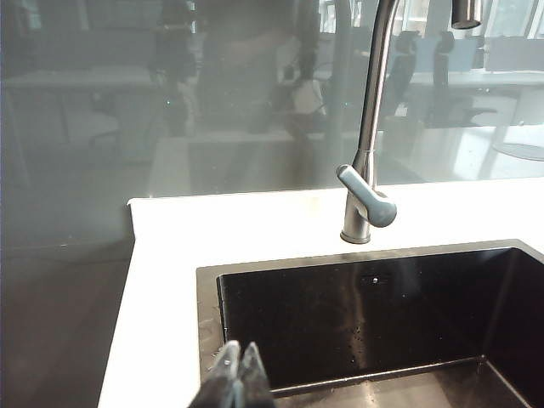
camera to the spot at pixel (29, 125) distance pls
Answer in cm. 52.0
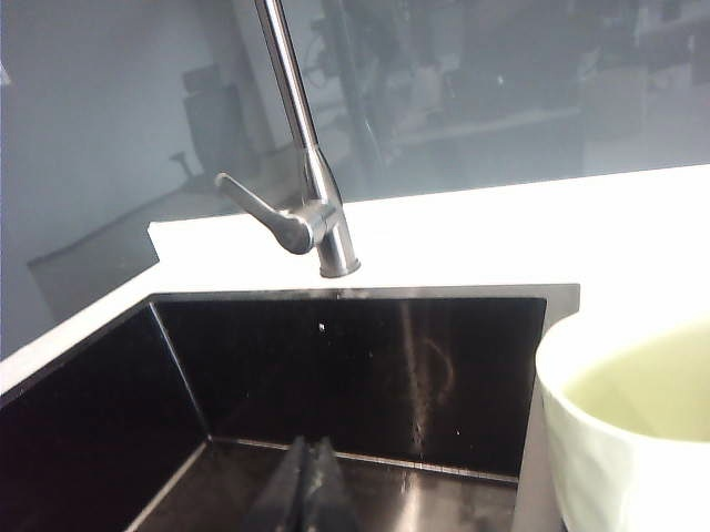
camera to the spot at pixel (104, 122) distance pls
Answer in cm. 69.7
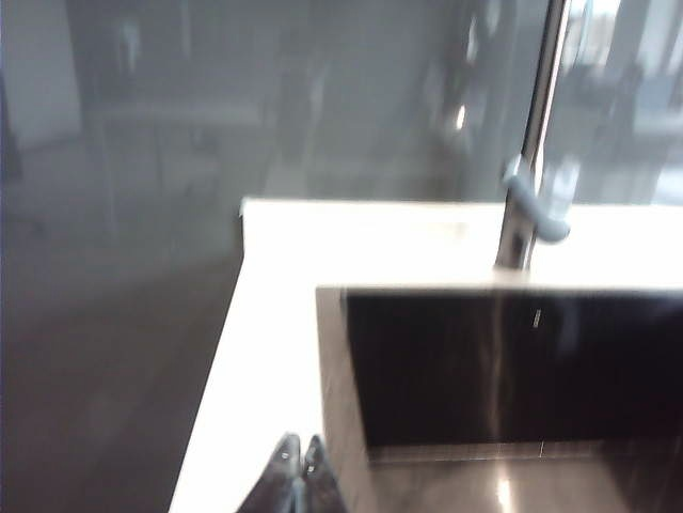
camera to the sink at (502, 362) distance pls
Answer in cm. 55.6
